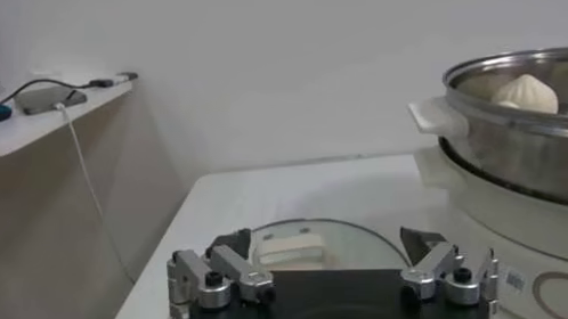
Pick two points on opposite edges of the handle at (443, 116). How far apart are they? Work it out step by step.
Physical span: about 5.1 cm
Edge pixels: (412, 116), (463, 116)
Apparent span = 463 - 412 = 51 px
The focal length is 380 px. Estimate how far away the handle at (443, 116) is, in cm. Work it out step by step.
Distance = focal length * physical span / apparent span = 380 * 5.1 / 51 = 38.0 cm
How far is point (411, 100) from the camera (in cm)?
72.9
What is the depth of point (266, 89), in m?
0.727
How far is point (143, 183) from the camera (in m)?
0.810
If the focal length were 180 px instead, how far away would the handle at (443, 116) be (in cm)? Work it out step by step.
Distance = focal length * physical span / apparent span = 180 * 5.1 / 51 = 18.0 cm
